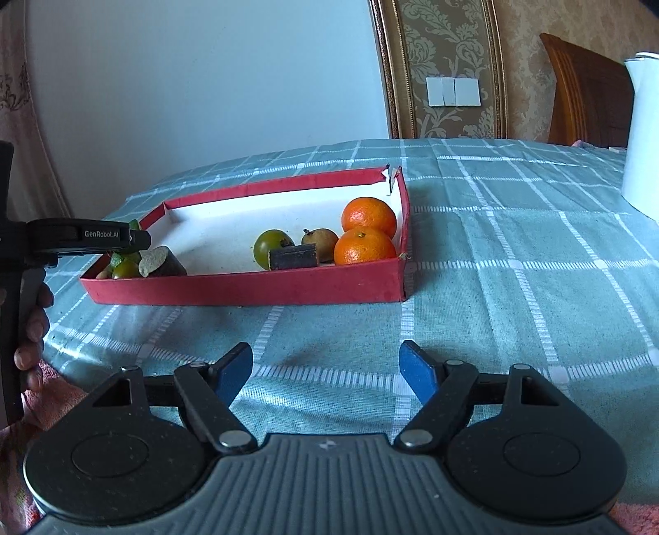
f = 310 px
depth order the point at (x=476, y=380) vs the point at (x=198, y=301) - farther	the point at (x=198, y=301)
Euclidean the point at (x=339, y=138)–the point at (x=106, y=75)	84.7 centimeters
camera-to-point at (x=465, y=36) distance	62.9 centimeters
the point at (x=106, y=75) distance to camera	66.9 centimeters
